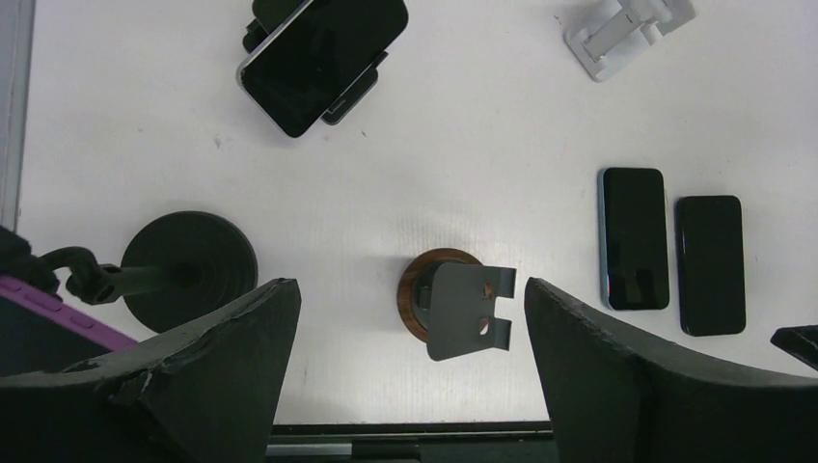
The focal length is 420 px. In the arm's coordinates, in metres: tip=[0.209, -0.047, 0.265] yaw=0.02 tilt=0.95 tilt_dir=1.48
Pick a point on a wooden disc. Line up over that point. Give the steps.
Wooden disc: pixel (413, 299)
Going straight down, the gripper lands at: (374, 272)
Error right in the picture: about 0.036 m
Error up in the picture: about -0.025 m
Picture right, in the arm's axes = (cos(yaw), sin(yaw)) = (cos(0.02), sin(0.02)) = (1.000, 0.020)
Picture up, in the arm's axes = (-sin(yaw), cos(yaw)) = (-0.020, 1.000)
Move = error right * picture right + error up * picture up = 0.036 * (1.000, 0.020) + (-0.025) * (-0.020, 1.000) = (0.036, -0.024) m
Goal = tip + move = (0.209, -0.047) + (0.036, -0.024) = (0.245, -0.071) m
Distance to move = sqrt(0.036^2 + (-0.024)^2) = 0.043 m
Already lined up (within 0.02 m)? 0.043 >= 0.02, so no
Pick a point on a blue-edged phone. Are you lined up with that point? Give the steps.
Blue-edged phone: pixel (633, 237)
Going straight down, the gripper lands at: (374, 272)
Error right in the picture: about 0.260 m
Error up in the picture: about 0.035 m
Picture right, in the arm's axes = (cos(yaw), sin(yaw)) = (cos(0.02), sin(0.02)) = (1.000, 0.020)
Picture up, in the arm's axes = (-sin(yaw), cos(yaw)) = (-0.020, 1.000)
Move = error right * picture right + error up * picture up = 0.260 * (1.000, 0.020) + 0.035 * (-0.020, 1.000) = (0.259, 0.040) m
Goal = tip + move = (0.209, -0.047) + (0.259, 0.040) = (0.468, -0.007) m
Distance to move = sqrt(0.259^2 + 0.040^2) = 0.262 m
Lined up (within 0.02 m)? 0.262 >= 0.02, so no
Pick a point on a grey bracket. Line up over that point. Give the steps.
Grey bracket: pixel (469, 312)
Going straight down, the gripper lands at: (374, 272)
Error right in the picture: about 0.065 m
Error up in the picture: about -0.028 m
Picture right, in the arm's axes = (cos(yaw), sin(yaw)) = (cos(0.02), sin(0.02)) = (1.000, 0.020)
Picture up, in the arm's axes = (-sin(yaw), cos(yaw)) = (-0.020, 1.000)
Move = error right * picture right + error up * picture up = 0.065 * (1.000, 0.020) + (-0.028) * (-0.020, 1.000) = (0.066, -0.027) m
Goal = tip + move = (0.209, -0.047) + (0.066, -0.027) = (0.275, -0.074) m
Distance to move = sqrt(0.066^2 + (-0.027)^2) = 0.071 m
Already lined up (within 0.02 m)? 0.071 >= 0.02, so no
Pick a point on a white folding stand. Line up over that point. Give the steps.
White folding stand: pixel (627, 23)
Going straight down, the gripper lands at: (374, 272)
Error right in the picture: about 0.212 m
Error up in the picture: about 0.217 m
Picture right, in the arm's axes = (cos(yaw), sin(yaw)) = (cos(0.02), sin(0.02)) = (1.000, 0.020)
Picture up, in the arm's axes = (-sin(yaw), cos(yaw)) = (-0.020, 1.000)
Move = error right * picture right + error up * picture up = 0.212 * (1.000, 0.020) + 0.217 * (-0.020, 1.000) = (0.208, 0.221) m
Goal = tip + move = (0.209, -0.047) + (0.208, 0.221) = (0.417, 0.174) m
Distance to move = sqrt(0.208^2 + 0.221^2) = 0.303 m
Already lined up (within 0.02 m)? 0.303 >= 0.02, so no
